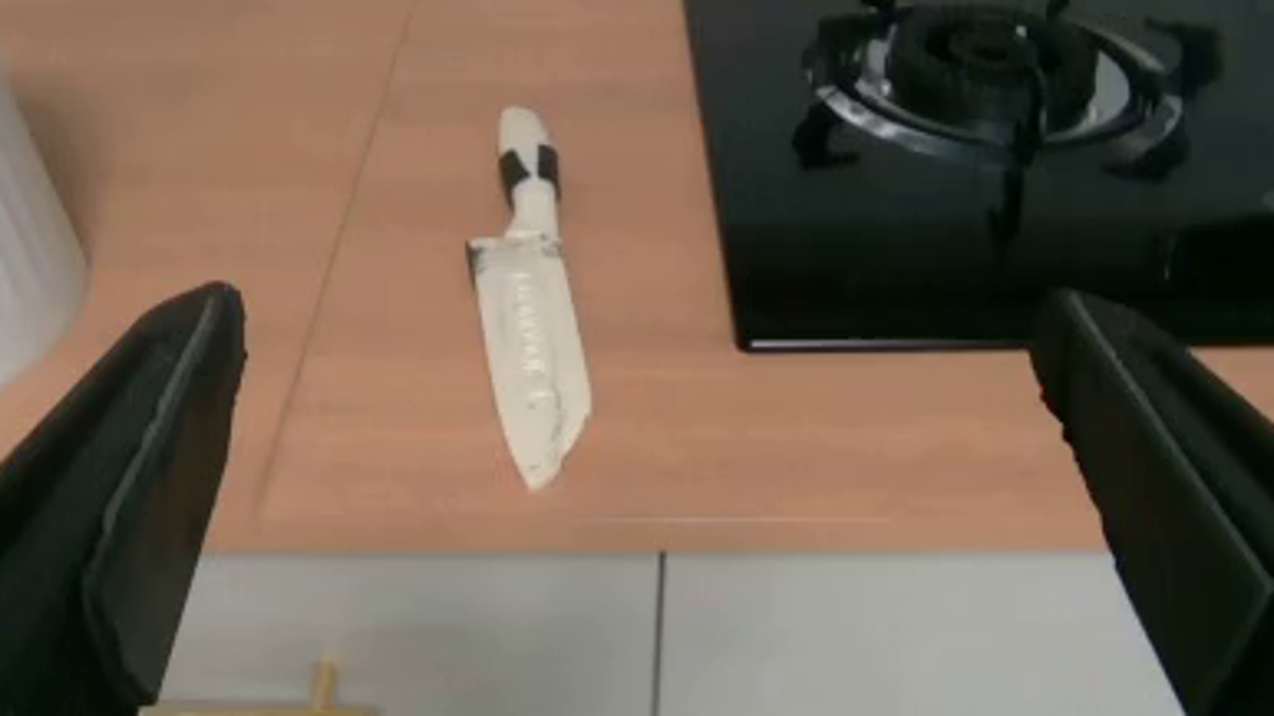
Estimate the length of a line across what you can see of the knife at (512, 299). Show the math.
Actual size ~ 4.4 cm
Edge pixels: (475, 305), (573, 291)
Size in the image = sqrt((573 - 475)**2 + (305 - 291)**2) = 99 px
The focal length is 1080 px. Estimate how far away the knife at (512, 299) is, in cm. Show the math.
Depth = focal length * actual size / size in the image = 1080 * 4.4 / 99 = 48.0 cm
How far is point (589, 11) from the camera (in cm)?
72.6
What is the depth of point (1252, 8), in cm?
68.8
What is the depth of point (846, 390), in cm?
44.6
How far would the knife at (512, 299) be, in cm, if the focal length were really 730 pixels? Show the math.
Depth = focal length * actual size / size in the image = 730 * 4.4 / 99 = 32.4 cm
